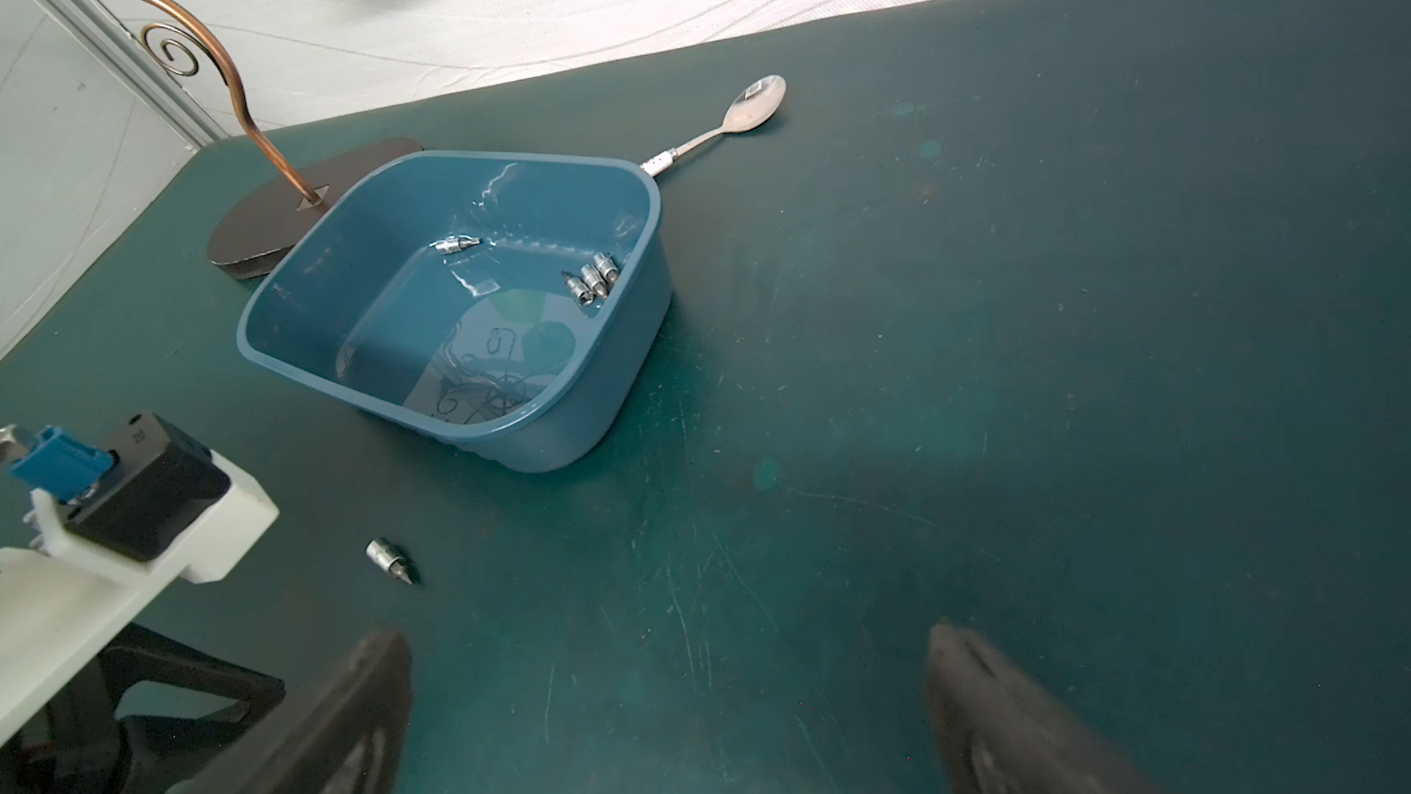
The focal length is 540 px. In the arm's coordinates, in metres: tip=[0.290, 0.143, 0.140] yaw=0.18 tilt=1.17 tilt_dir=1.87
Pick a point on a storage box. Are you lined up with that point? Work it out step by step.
Storage box: pixel (609, 385)
Where the gripper would land if lowered vertically: (750, 754)
Error right in the picture: about -0.050 m
Error up in the picture: about 0.139 m
Picture right, in the arm's axes = (cos(yaw), sin(yaw)) = (cos(0.18), sin(0.18)) = (0.984, 0.179)
Picture up, in the arm's axes = (-sin(yaw), cos(yaw)) = (-0.179, 0.984)
Move = error right * picture right + error up * picture up = -0.050 * (0.984, 0.179) + 0.139 * (-0.179, 0.984) = (-0.074, 0.128) m
Target = tip + move = (0.290, 0.143) + (-0.074, 0.128) = (0.216, 0.271) m
Length of the move = sqrt((-0.074)^2 + 0.128^2) = 0.148 m
Lined up (within 0.02 m)? 0.148 >= 0.02, so no
